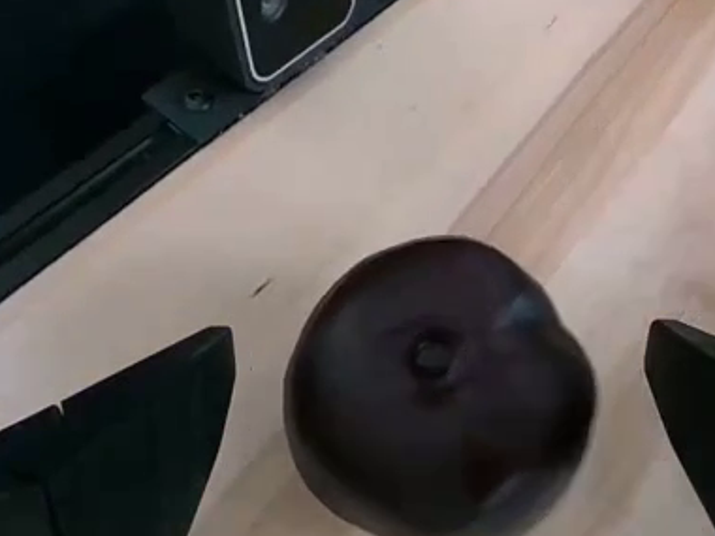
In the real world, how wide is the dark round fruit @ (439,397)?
about 0.050 metres

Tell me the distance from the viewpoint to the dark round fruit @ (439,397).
about 0.094 metres

